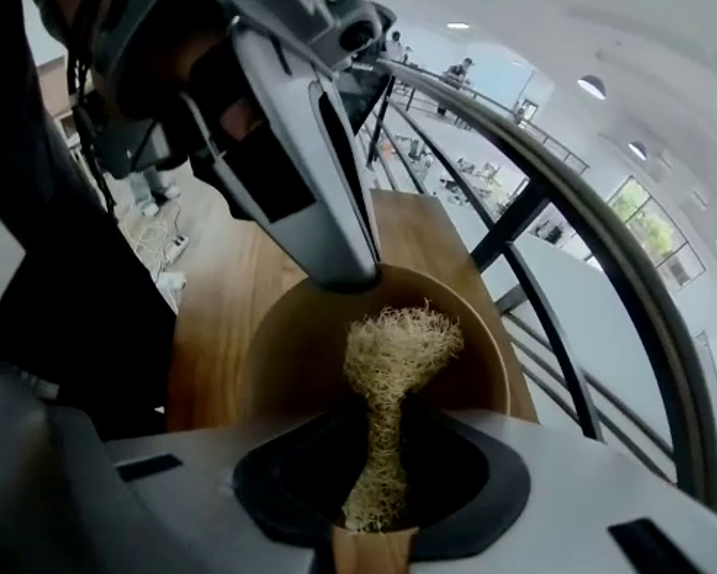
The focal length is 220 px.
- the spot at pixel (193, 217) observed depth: 41.4 cm
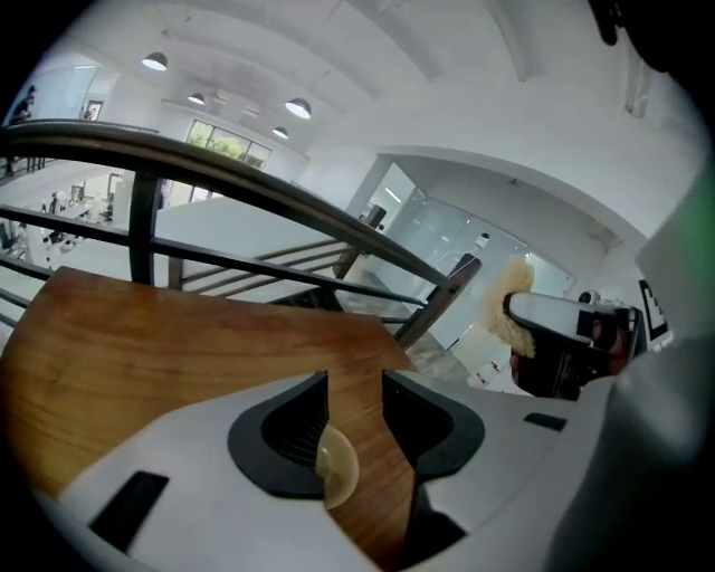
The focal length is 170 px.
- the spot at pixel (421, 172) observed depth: 303.2 cm
